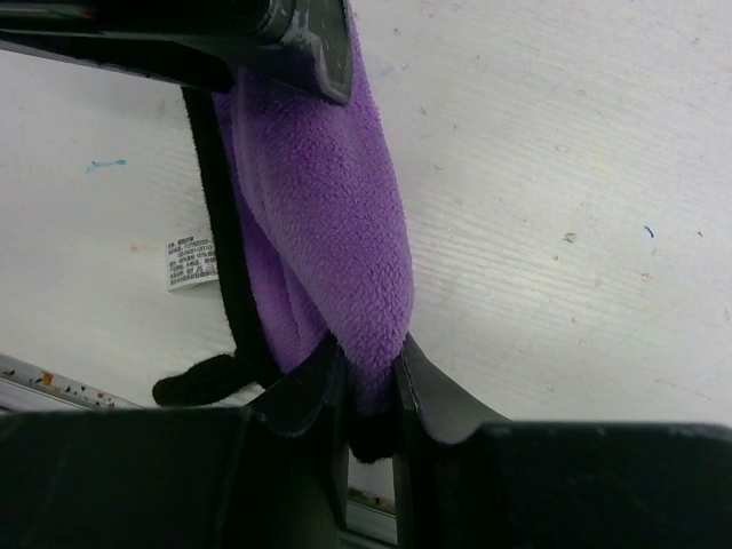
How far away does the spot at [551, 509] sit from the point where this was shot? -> 3.0 cm.
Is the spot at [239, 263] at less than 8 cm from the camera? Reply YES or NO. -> NO.
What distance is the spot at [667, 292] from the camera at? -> 17.0 cm.
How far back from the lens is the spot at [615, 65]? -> 18.0 cm.
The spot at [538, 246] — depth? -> 17.2 cm.
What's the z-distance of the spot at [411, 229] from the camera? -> 17.3 cm.
